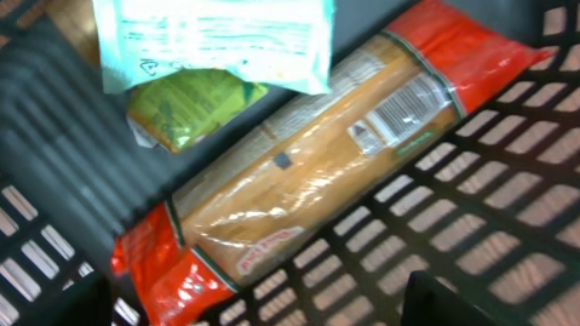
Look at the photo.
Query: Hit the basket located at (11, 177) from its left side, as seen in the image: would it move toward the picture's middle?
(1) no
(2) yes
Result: 2
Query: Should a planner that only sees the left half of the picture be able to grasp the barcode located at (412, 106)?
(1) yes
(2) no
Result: 2
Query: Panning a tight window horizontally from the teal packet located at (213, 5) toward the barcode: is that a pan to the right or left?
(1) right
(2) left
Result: 1
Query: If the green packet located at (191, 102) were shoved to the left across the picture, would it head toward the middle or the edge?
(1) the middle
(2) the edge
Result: 2
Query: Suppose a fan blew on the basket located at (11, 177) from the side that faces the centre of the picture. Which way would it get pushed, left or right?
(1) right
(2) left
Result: 2
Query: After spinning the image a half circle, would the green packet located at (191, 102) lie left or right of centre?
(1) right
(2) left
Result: 1
